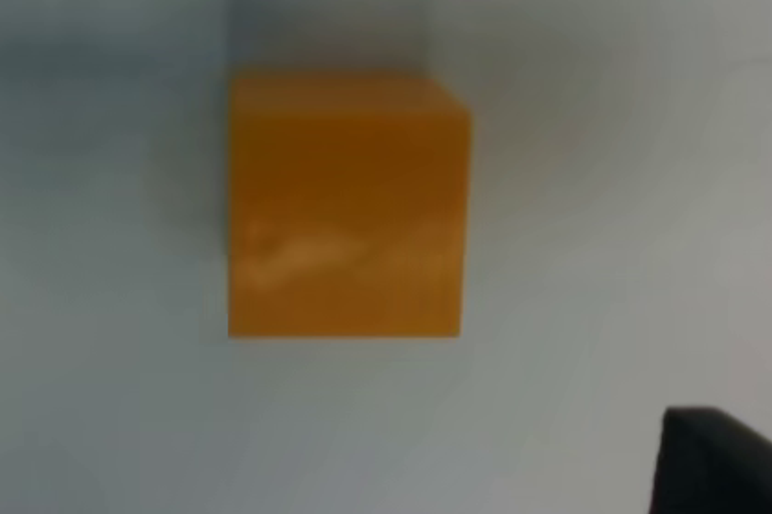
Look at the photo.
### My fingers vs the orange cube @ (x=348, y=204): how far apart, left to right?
1.0 centimetres to the right

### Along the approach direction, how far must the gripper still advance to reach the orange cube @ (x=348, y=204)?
6.5 centimetres

